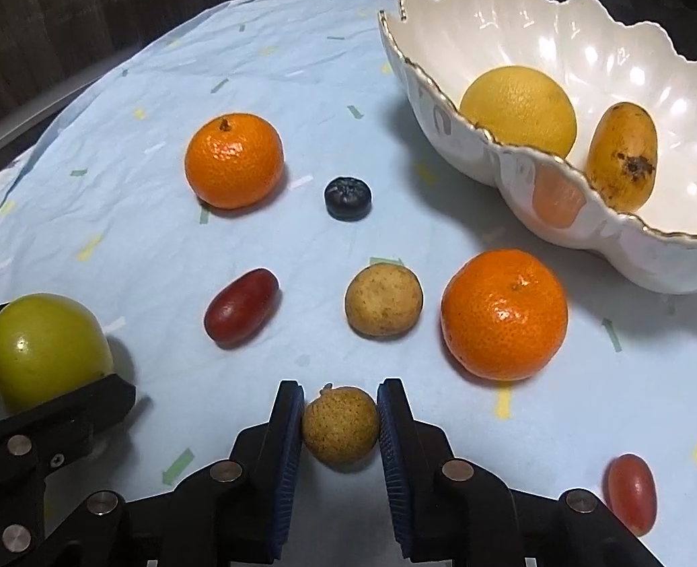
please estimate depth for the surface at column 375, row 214 18.7 cm
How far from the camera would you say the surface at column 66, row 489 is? 11.0 cm
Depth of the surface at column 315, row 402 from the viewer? 11.4 cm
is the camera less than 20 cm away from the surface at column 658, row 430 Yep
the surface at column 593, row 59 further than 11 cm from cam Yep
